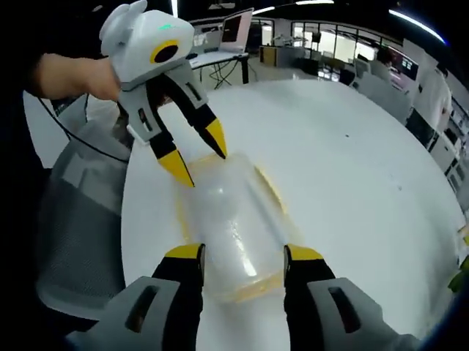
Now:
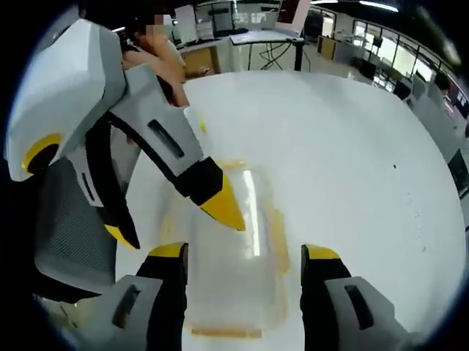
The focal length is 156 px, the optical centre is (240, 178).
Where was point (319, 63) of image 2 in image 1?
[265, 72]
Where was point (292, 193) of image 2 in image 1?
[274, 179]
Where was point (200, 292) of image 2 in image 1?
[228, 286]
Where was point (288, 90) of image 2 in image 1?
[245, 102]
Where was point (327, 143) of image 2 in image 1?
[290, 136]
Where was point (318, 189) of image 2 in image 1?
[294, 170]
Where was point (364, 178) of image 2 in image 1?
[329, 153]
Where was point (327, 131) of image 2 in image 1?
[287, 127]
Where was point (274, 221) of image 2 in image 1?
[268, 204]
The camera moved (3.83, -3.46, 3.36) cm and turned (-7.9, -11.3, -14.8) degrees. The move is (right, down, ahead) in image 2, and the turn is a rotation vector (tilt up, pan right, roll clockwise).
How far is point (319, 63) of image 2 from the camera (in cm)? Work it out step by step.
In image 1: (265, 72)
Lens distortion: too large to triangulate
Depth ≈ 256.1 cm
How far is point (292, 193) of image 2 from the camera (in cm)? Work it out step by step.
In image 1: (274, 179)
Lens distortion: small
Without the rotation = (274, 179) rotated by (7.9, 11.3, 14.8) degrees = (309, 170)
Parallax in y = 170 − 193 = -23 px
Pixels from centre = 170 − 178 = -8 px
Depth = (focal length × move down − pixels from centre × move ahead) ÷ parallax = (156 × (-3.46) − (-8) × 3.36) ÷ (-23) = (-539.76 − (-26.88)) ÷ (-23) = -512.88 ÷ (-23) = 22.3 cm
